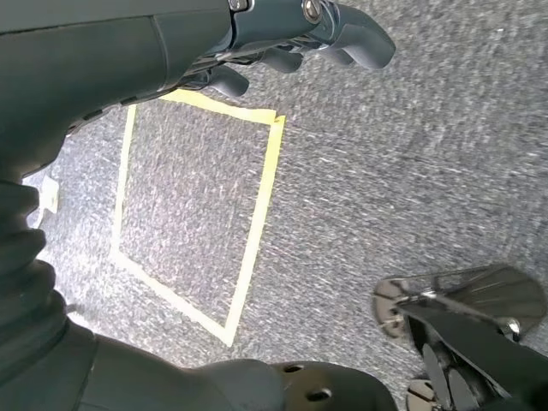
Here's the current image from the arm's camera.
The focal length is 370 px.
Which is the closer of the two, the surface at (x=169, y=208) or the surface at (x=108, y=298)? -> The surface at (x=169, y=208)
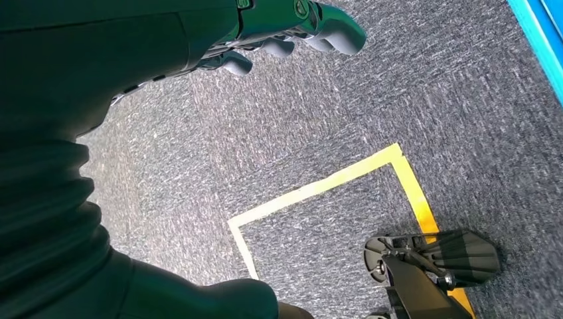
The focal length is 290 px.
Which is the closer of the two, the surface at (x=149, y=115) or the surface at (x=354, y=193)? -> The surface at (x=354, y=193)
